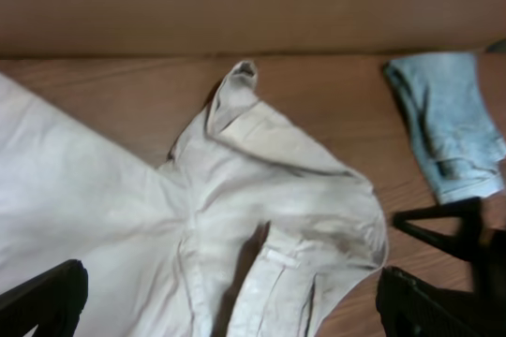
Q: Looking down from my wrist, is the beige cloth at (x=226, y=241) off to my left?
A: Yes.
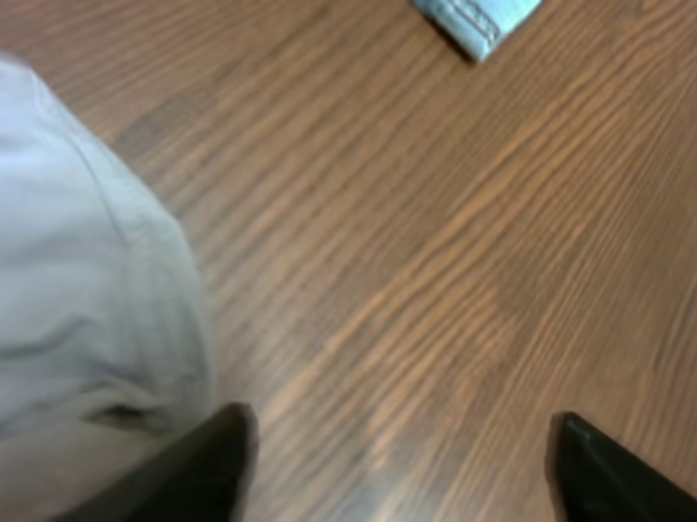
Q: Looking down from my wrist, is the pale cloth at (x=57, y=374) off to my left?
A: Yes.
